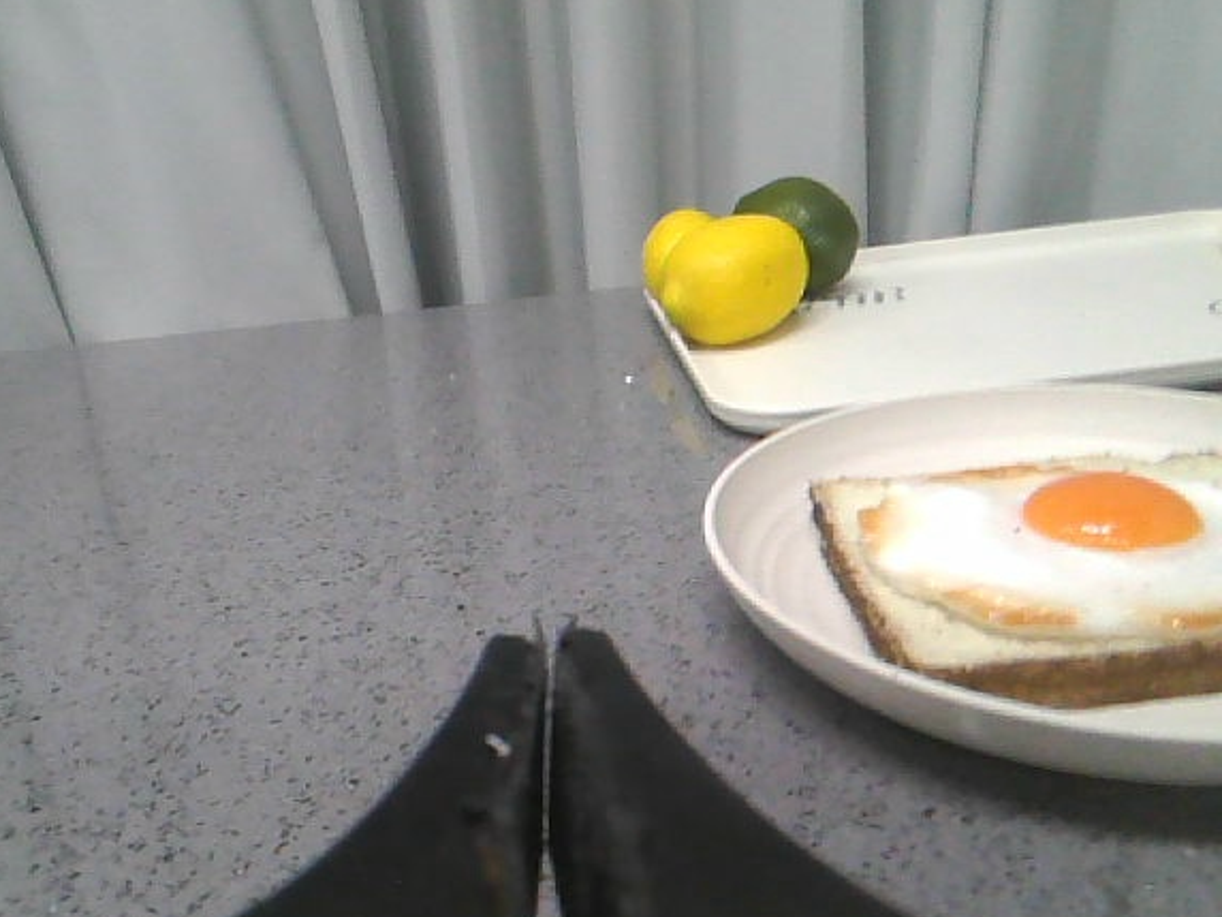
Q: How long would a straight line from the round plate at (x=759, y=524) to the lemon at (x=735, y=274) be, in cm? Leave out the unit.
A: 22.0
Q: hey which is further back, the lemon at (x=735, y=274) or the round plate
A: lemon
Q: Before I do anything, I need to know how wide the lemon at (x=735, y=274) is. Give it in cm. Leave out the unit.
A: 7.5
